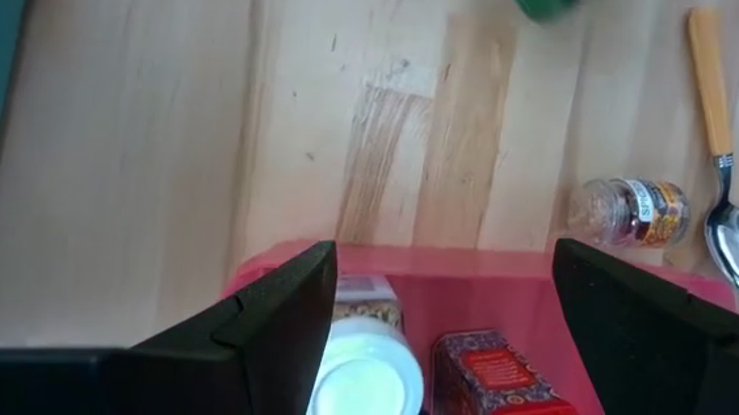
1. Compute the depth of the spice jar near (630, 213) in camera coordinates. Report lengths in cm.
I'd say 23.3 centimeters.
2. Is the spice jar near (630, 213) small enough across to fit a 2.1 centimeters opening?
no
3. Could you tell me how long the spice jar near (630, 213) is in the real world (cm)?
Best guess, 6.5 centimeters.
